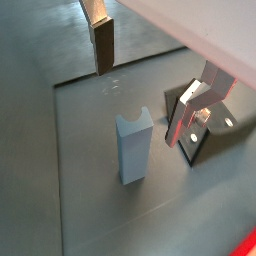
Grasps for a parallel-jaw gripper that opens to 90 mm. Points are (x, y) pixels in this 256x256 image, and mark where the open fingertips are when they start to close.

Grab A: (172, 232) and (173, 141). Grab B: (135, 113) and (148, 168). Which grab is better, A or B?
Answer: B

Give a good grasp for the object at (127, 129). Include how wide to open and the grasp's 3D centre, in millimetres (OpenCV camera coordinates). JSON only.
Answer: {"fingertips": [[106, 150], [159, 135]], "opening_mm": 68, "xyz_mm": [11, 13, 196]}

